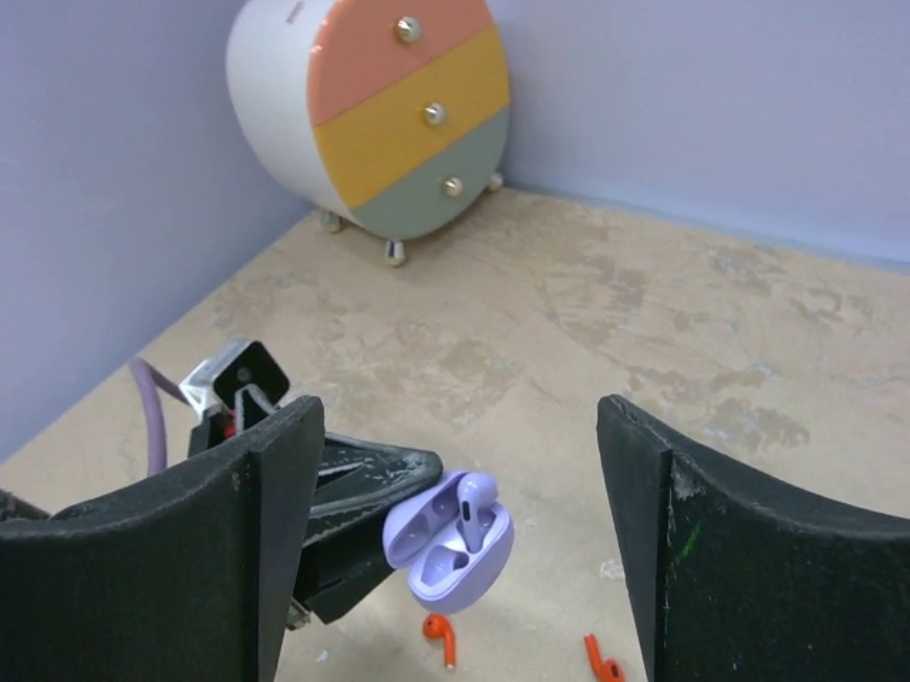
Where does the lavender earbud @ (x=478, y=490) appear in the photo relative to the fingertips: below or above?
below
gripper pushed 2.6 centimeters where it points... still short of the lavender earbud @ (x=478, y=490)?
no
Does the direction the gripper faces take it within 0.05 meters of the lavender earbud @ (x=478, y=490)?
no
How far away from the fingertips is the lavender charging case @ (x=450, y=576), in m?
approx 0.092 meters
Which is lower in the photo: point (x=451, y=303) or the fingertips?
the fingertips
